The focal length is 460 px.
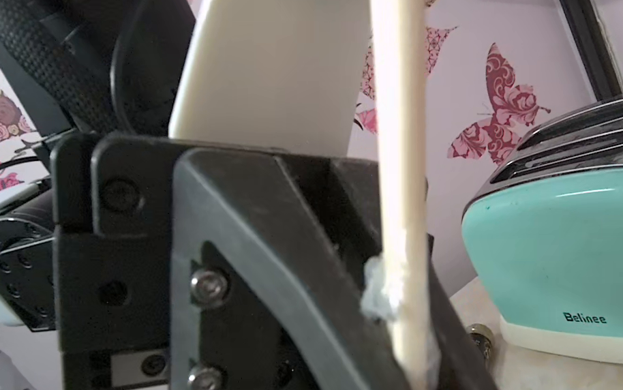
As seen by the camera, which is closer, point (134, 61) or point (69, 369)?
point (69, 369)

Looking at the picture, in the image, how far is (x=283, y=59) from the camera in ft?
0.406

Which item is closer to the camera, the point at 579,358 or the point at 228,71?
the point at 228,71

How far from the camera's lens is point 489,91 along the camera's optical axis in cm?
71.7

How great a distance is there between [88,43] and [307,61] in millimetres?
89

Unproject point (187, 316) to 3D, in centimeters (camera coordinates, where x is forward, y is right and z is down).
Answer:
(10.9, -2.6, 2.6)

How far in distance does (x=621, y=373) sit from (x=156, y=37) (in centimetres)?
45.3

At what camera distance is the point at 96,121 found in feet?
0.623

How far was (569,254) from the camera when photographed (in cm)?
37.1

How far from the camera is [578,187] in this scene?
340mm

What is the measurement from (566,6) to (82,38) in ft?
2.395

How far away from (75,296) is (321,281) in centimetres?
6.8

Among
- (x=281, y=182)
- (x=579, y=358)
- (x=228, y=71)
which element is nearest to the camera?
(x=281, y=182)

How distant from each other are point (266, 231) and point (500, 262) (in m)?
0.419

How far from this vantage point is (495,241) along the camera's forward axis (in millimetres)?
435

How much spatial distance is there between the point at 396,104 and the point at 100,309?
9.0 centimetres

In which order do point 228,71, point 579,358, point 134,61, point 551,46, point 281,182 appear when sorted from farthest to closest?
1. point 551,46
2. point 579,358
3. point 134,61
4. point 228,71
5. point 281,182

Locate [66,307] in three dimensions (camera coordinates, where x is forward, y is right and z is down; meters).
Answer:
(0.118, -0.054, 0.025)

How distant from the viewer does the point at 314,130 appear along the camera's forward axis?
133 millimetres

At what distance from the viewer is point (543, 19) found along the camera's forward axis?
709 mm

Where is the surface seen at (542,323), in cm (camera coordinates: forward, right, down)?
(43.9, 24.8, 12.7)

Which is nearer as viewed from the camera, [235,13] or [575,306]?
[235,13]

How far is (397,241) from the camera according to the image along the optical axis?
0.067 m
